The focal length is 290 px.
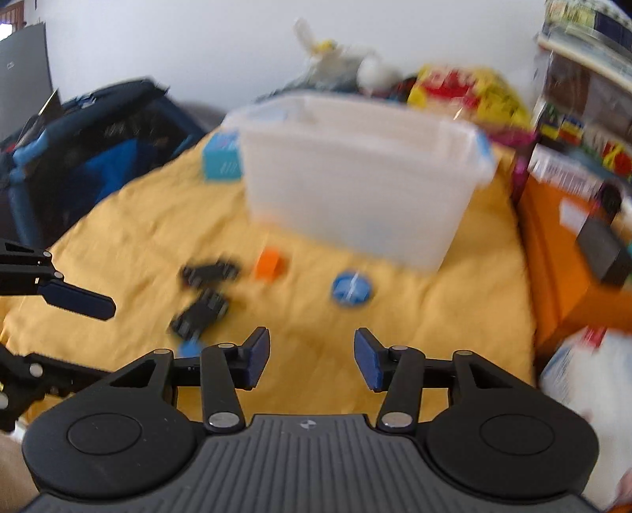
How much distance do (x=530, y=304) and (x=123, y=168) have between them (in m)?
0.819

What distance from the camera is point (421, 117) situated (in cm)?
32.1

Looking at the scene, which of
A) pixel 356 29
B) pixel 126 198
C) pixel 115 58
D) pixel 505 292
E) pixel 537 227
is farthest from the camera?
pixel 115 58

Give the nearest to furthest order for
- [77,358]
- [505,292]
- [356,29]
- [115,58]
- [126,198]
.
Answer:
[77,358], [505,292], [126,198], [356,29], [115,58]

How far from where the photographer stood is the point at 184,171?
438mm

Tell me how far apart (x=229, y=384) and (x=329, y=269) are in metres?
0.235

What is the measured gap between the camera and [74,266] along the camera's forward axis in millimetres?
282

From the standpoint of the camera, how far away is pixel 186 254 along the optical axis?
309mm

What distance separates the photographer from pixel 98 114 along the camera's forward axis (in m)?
0.439

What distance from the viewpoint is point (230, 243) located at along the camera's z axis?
32.8 cm

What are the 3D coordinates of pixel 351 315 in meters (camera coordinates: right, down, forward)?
(0.035, 0.045, 0.262)

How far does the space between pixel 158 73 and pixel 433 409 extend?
1.314 m

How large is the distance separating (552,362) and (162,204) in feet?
1.661

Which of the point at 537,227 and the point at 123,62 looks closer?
the point at 537,227

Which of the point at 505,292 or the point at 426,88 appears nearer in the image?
the point at 505,292

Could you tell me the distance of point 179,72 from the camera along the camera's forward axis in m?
0.837

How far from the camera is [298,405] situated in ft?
0.652

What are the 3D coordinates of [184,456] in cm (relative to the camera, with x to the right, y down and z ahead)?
(-2.3, 3.5, 4.2)

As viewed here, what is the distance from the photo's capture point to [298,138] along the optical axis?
0.776ft

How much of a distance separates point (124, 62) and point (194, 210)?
1192 millimetres

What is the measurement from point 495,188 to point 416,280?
0.203 m

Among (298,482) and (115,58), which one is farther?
(115,58)

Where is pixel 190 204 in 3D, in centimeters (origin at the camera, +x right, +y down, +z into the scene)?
(-16.8, -8.4, 37.5)
